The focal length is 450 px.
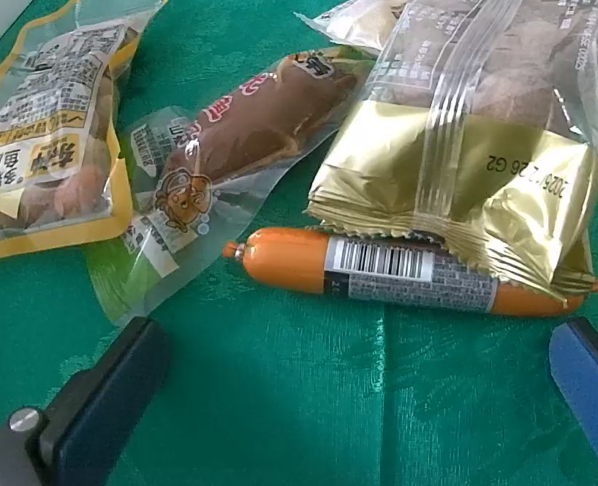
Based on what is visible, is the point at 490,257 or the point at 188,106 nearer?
the point at 490,257

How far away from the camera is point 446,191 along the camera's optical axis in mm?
102

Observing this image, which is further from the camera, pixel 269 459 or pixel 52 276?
pixel 52 276

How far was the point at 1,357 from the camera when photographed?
0.401 feet

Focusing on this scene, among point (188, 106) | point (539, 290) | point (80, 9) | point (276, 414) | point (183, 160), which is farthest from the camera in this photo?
point (80, 9)

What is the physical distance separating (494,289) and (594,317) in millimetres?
38

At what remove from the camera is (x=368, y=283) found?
0.361 ft

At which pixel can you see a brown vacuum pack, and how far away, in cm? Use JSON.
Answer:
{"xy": [248, 137], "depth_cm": 13.0}

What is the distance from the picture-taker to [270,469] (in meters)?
0.102

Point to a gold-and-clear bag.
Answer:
(490, 122)

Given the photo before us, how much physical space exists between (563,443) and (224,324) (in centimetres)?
9.6

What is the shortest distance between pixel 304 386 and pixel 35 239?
0.094m

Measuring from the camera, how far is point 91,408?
79mm

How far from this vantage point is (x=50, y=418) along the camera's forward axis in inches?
2.88

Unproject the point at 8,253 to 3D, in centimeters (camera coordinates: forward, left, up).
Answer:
(13.0, 9.9, -0.6)

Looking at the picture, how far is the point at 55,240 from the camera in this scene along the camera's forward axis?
0.414 ft

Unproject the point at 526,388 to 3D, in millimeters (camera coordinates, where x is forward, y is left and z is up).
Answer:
(103, -58, -40)

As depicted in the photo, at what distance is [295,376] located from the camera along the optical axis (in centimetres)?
11.3

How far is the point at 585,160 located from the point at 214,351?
0.102 m

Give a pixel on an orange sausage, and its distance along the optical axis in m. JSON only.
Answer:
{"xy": [292, 264], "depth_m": 0.115}

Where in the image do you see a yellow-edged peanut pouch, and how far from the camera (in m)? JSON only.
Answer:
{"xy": [47, 122], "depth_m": 0.138}
